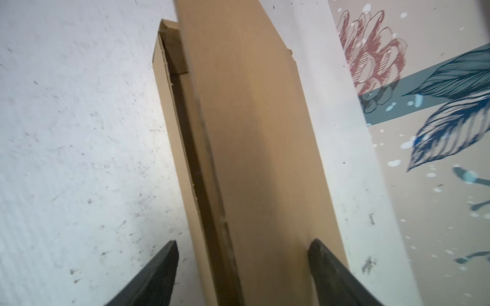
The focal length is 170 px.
Q1. How far do you have to raise or lower the gripper, in its own frame, to point straight at the plain brown cardboard box near (262, 161)? Use cm. Format: JSON Count down as positive.
A1. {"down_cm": -4}

Q2. is the plain brown cardboard box near (262, 161) left of the jaws
Format: JSON
A2. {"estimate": false}

Q3. Distance of the plain brown cardboard box near (262, 161) from the lens? Use cm. Format: JSON
A3. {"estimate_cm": 10}

